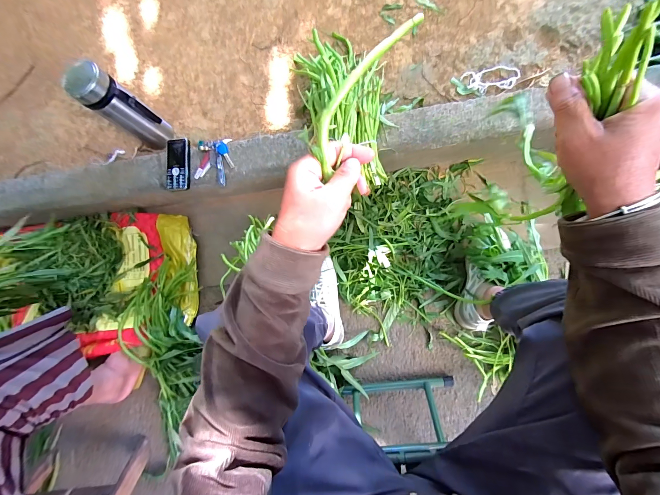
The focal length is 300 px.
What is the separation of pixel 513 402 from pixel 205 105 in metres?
0.930

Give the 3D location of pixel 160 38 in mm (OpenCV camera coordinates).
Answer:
(-494, -610, 868)

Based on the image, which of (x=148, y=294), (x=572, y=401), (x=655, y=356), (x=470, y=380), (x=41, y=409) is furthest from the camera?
(x=148, y=294)

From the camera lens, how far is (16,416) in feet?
1.677

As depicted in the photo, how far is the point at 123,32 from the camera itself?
0.883 metres

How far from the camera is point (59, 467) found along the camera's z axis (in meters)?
0.873

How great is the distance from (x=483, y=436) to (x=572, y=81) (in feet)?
1.219

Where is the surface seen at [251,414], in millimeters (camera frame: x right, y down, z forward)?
(-69, 148, 263)

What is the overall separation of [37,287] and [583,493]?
1172mm

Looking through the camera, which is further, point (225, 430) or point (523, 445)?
point (523, 445)

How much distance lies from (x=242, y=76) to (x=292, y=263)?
0.777 m

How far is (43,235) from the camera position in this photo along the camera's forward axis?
71.2 cm

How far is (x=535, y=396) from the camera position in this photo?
1.063 ft

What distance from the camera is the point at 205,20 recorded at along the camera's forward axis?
846mm

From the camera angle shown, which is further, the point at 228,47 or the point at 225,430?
the point at 228,47

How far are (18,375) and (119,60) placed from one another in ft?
2.807

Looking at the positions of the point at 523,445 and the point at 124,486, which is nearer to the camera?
the point at 523,445

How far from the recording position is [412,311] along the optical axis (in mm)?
758

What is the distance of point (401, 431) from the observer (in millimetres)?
741

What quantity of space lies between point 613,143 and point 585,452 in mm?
279

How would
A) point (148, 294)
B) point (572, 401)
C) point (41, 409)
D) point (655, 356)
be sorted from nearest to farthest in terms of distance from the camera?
point (655, 356)
point (572, 401)
point (41, 409)
point (148, 294)

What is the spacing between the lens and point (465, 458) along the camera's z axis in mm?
373

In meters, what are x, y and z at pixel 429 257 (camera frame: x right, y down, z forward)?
(0.250, 0.025, 0.751)
